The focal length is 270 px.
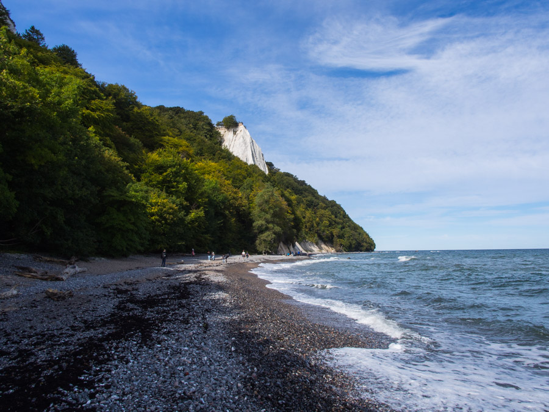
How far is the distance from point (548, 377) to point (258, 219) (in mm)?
53944

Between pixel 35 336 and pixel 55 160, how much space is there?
1165 centimetres

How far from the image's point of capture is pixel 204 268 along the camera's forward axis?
948 inches

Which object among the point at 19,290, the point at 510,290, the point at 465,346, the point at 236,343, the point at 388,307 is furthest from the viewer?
the point at 510,290

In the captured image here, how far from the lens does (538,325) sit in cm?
1010

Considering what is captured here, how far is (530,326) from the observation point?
391 inches

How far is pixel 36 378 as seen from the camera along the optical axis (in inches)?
172

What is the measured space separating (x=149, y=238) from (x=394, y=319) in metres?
25.3

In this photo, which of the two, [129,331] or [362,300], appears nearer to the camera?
[129,331]

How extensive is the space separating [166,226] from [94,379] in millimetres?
25818

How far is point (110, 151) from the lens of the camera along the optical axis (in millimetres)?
25266

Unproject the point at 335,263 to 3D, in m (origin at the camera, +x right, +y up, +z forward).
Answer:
(10.37, -9.80, 45.88)

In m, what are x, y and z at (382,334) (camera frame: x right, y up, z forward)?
(3.53, -4.18, 8.76)

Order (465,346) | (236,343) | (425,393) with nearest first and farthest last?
(425,393)
(236,343)
(465,346)

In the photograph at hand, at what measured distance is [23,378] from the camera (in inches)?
171

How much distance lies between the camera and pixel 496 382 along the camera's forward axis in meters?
5.82

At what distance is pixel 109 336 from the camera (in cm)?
640

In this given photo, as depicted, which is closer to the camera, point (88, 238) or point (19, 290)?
point (19, 290)

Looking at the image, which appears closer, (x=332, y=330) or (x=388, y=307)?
(x=332, y=330)

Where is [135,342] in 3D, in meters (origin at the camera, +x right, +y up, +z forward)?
(-3.13, -3.09, 6.07)

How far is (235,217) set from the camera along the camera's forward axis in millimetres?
58656

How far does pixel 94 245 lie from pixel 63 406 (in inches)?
775

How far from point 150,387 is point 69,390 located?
1.16 m
